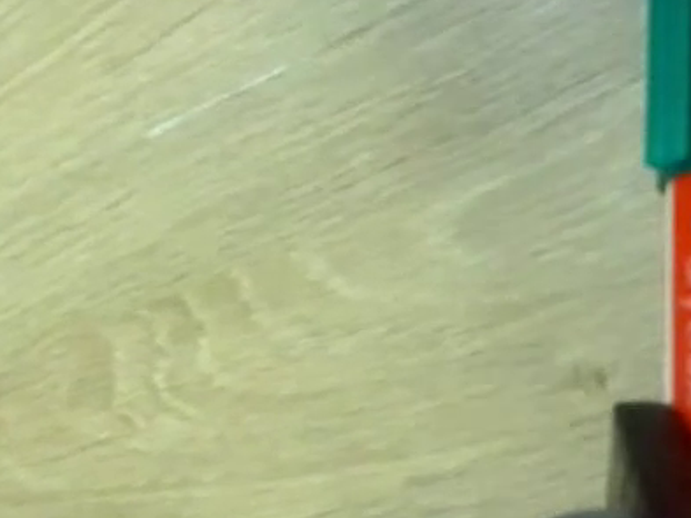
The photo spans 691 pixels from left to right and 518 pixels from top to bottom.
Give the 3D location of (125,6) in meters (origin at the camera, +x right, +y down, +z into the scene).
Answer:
(-0.052, -0.060, 0.325)

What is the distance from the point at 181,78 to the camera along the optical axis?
0.322 m

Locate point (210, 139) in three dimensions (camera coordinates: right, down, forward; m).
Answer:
(-0.032, -0.029, 0.322)

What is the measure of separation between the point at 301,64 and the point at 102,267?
0.077 metres

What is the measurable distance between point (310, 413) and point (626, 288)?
0.088 metres

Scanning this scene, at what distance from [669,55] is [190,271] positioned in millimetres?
180

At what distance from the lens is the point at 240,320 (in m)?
0.329

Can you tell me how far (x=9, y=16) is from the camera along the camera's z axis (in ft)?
1.107

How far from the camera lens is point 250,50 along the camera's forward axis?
31.4 cm

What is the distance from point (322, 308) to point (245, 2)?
0.074 metres

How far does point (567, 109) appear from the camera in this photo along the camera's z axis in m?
0.288

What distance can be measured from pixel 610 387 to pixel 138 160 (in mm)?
130

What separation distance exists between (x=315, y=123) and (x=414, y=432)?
79 mm

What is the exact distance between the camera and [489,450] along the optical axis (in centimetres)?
31.3

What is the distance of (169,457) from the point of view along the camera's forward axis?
346 mm

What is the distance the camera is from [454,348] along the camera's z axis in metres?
0.310

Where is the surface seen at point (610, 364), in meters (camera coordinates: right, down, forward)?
(0.062, 0.025, 0.297)

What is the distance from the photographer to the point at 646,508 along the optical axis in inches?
5.33
